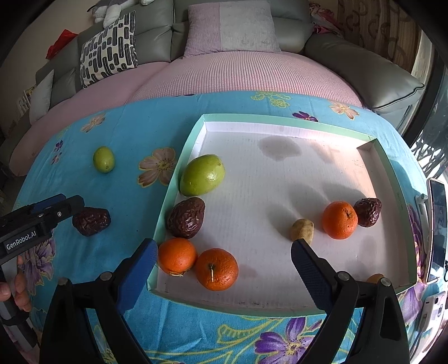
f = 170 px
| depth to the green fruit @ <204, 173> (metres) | 0.17 |
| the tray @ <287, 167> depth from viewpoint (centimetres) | 20 |
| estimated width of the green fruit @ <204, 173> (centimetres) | 5 |
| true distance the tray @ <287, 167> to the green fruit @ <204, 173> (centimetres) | 11 |
